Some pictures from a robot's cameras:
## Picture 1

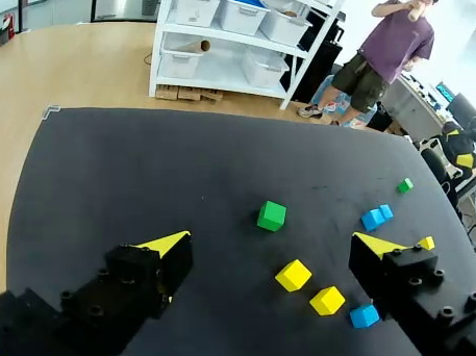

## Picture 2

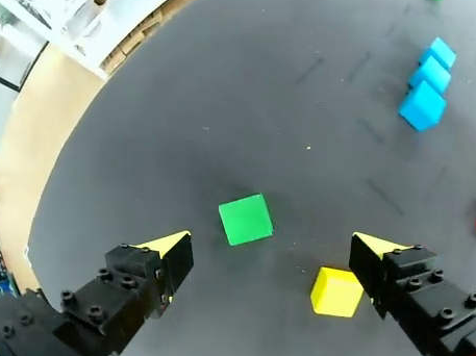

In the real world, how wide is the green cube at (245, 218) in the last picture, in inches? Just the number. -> 1.3
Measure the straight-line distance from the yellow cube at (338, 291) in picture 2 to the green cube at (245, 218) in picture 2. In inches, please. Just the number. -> 3.4
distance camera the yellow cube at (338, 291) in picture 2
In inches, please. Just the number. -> 5.1
